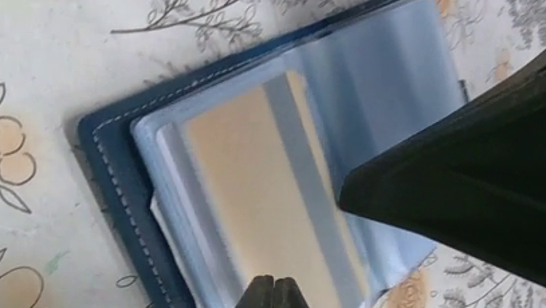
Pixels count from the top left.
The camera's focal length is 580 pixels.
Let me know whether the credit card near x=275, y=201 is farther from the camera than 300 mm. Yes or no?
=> No.
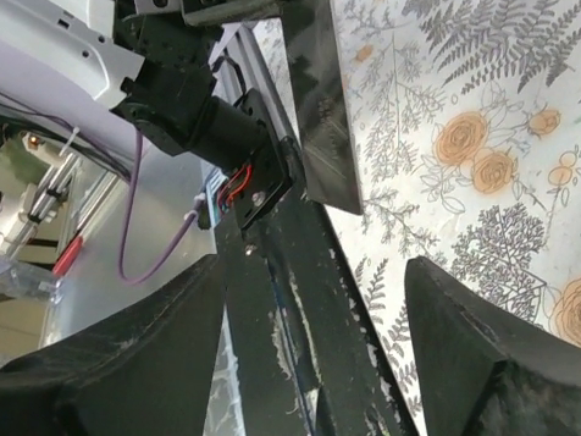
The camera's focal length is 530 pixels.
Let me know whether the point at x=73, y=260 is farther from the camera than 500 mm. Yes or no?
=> Yes.
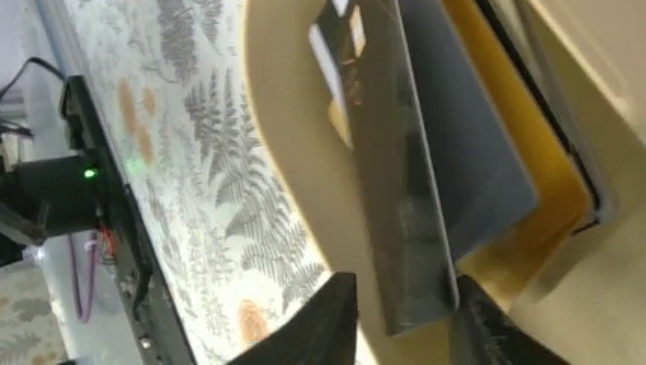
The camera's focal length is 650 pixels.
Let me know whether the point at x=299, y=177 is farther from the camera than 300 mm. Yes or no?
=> No.
